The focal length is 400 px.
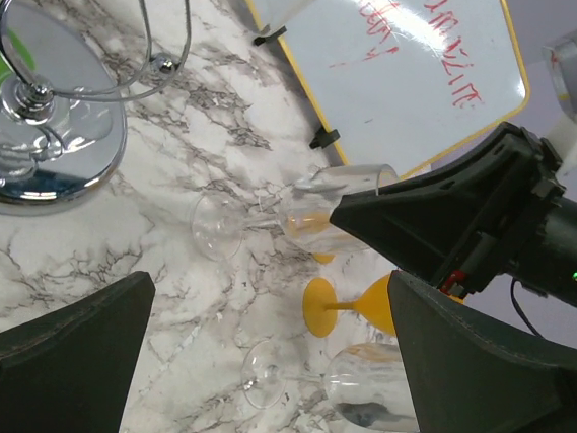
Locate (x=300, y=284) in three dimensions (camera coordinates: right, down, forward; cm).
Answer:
(1.5, 8.3, 48.4)

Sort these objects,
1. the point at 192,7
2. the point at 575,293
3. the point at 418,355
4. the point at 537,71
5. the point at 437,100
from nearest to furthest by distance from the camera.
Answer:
the point at 418,355
the point at 575,293
the point at 192,7
the point at 437,100
the point at 537,71

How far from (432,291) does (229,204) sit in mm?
316

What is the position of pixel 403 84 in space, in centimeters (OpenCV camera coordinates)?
(15.4, -17.7, 53.7)

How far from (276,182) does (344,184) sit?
0.200m

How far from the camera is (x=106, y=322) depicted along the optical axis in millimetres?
110

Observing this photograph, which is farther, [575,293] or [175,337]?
[175,337]

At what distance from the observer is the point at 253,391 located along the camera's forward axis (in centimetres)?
39.5

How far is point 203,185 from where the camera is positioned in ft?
1.288

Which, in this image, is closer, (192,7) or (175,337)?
(175,337)

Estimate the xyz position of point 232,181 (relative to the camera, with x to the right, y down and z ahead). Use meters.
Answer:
(-0.059, -0.038, 0.425)

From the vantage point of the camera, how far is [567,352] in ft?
0.239

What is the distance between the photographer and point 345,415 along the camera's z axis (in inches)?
13.09

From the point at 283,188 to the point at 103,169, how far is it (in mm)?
234

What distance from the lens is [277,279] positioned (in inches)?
17.79

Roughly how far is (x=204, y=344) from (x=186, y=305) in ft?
0.133

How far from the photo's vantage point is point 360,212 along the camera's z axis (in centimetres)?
26.4

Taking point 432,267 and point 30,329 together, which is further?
point 432,267

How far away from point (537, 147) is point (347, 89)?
0.347 metres

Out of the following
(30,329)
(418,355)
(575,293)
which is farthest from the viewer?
(575,293)

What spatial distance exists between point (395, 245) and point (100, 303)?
0.197m

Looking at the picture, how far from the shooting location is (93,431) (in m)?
0.101

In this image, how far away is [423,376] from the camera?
0.111 metres
